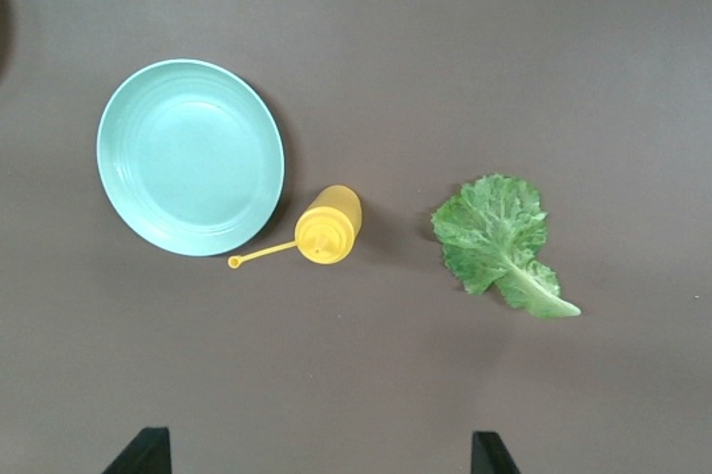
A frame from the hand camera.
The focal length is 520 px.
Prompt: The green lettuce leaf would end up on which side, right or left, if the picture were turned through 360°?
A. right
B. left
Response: A.

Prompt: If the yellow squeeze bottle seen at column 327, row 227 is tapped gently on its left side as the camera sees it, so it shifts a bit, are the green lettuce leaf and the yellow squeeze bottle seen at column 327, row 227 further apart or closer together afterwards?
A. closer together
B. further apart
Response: A.

